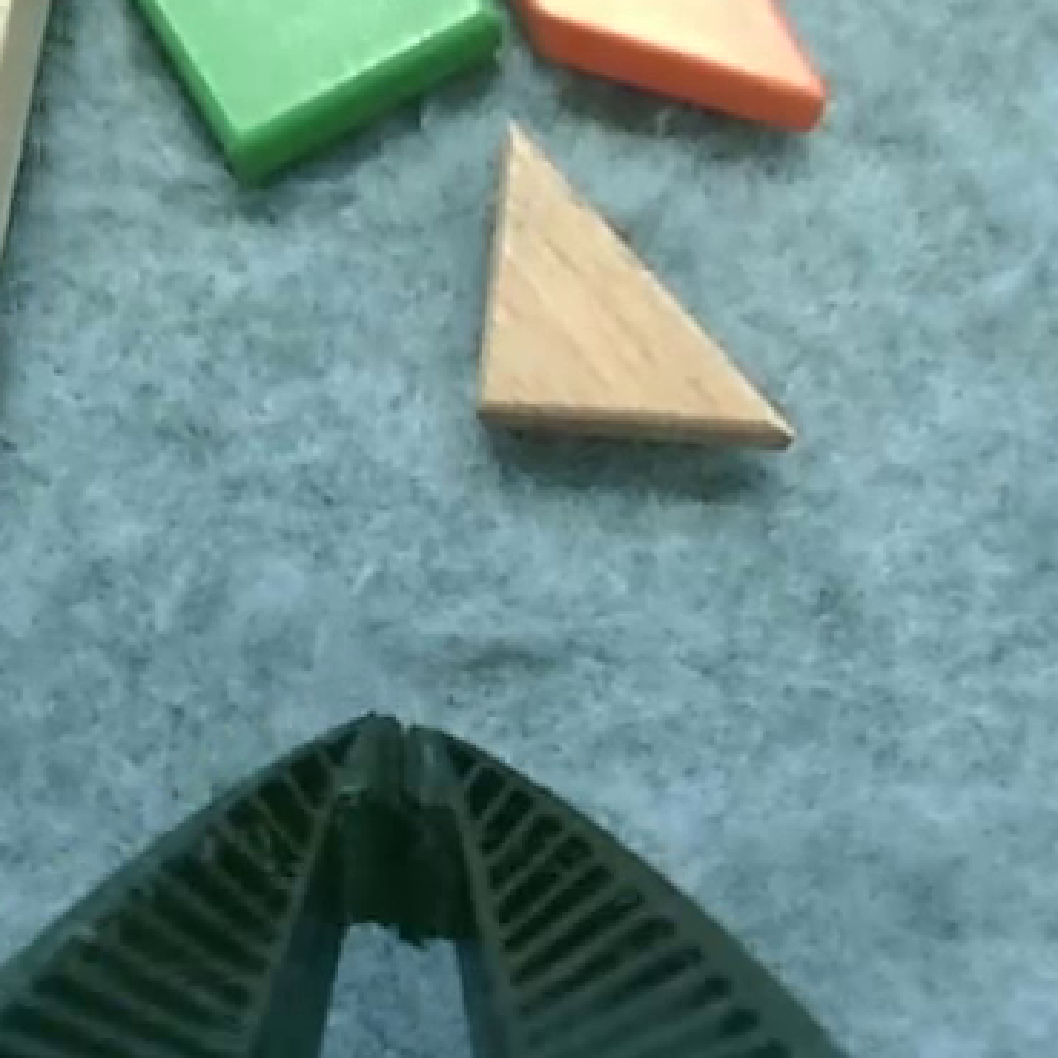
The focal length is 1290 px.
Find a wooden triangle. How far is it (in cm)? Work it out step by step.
Location: (597, 351)
Edges: (500, 423), (658, 278)
Size in pixels = √((658 - 500)² + (423 - 278)²) = 214 px
Physical size ≈ 2.4 cm
Distance from the camera = focal length × physical size / size in pixels = 1290 × 2.4 / 214 = 14.5 cm
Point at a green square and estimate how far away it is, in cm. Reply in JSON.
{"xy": [311, 1], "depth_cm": 15.3}
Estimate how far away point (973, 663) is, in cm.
14.5
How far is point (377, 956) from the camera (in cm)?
14.0
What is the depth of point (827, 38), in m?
0.162
